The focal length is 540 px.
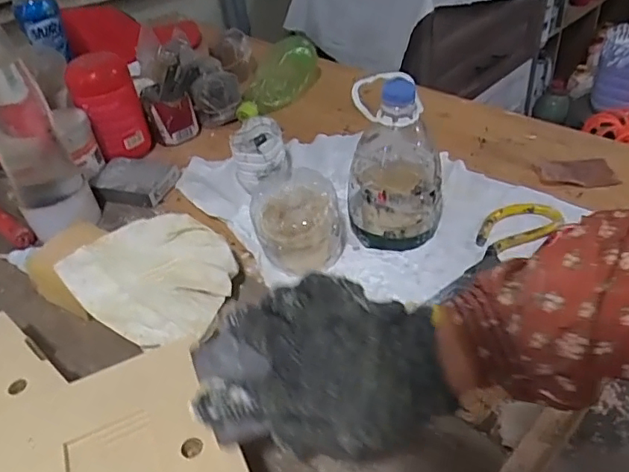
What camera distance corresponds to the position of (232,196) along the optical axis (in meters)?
0.676

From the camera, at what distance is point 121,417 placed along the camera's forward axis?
382 millimetres

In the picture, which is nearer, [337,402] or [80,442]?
[337,402]

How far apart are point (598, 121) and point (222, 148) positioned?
106.8 centimetres

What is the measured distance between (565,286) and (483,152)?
43.5cm

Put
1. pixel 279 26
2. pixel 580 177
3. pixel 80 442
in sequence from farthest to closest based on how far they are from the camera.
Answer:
pixel 279 26 > pixel 580 177 > pixel 80 442

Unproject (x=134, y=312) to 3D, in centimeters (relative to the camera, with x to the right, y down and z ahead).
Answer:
(-16.3, 6.9, 48.6)

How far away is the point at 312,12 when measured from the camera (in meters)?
1.423

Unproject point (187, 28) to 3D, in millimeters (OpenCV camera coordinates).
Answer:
(-275, -451, 1161)

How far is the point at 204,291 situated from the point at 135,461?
0.583 feet

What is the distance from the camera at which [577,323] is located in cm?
27.8

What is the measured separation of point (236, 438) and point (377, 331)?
0.124 m

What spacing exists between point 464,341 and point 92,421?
0.875ft

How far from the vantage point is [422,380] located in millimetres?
299

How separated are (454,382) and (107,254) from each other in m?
0.374

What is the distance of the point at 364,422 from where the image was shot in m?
0.301

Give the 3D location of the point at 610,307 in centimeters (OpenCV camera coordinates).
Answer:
(15.6, 3.8, 28.2)

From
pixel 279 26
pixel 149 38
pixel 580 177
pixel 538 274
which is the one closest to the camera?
pixel 538 274

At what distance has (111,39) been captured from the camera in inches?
38.76

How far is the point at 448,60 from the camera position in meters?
1.430

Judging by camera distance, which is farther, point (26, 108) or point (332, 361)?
point (26, 108)

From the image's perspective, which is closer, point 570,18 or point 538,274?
point 538,274

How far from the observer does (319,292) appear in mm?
346
